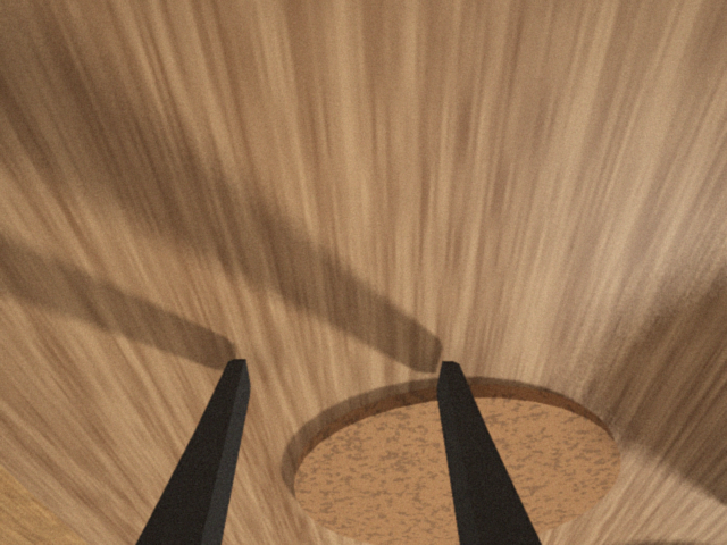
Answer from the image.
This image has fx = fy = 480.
[INFO] camera-nearest of the spot at (276, 530) and the spot at (377, 472): spot at (377, 472)
[INFO] extra depth of the spot at (117, 529) over the spot at (241, 232) (cm): 8.7
[INFO] depth of the coaster at (404, 470) (cm): 14.1
[INFO] sensor-to-spot at (698, 167) distance (cm): 8.2
[INFO] Euclidean the coaster at (404, 470)–the spot at (377, 472) (cm): 0.8
